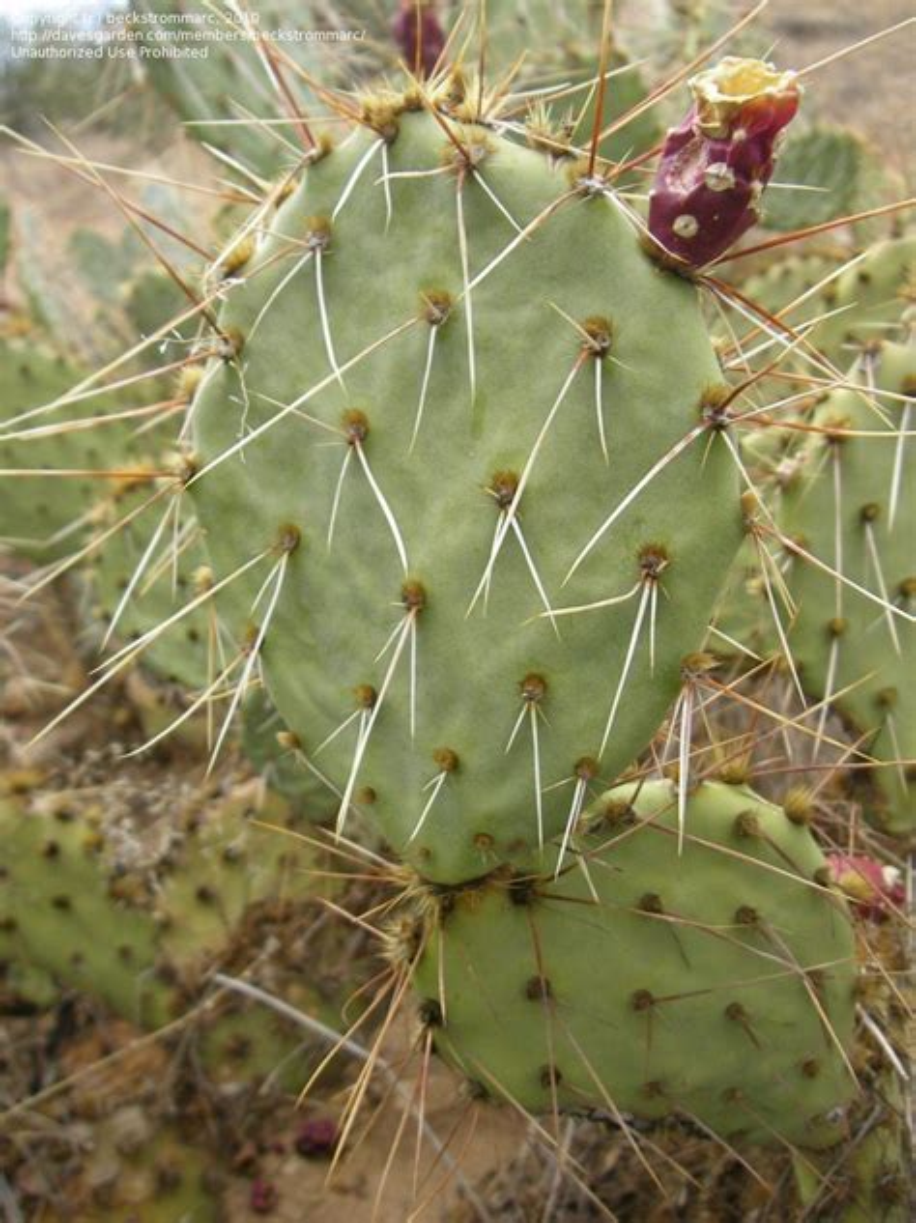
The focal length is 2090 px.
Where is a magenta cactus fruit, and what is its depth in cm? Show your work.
Pixel: (721, 159)
Endpoints: (677, 257), (764, 62)
Apparent span = √((764 - 677)² + (257 - 62)²) = 214 px
Physical span ≈ 4.3 cm
Depth = focal length × physical span / apparent span = 2090 × 4.3 / 214 = 42.0 cm
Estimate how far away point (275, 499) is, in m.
0.461
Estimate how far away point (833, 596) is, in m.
0.560
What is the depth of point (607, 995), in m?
0.494
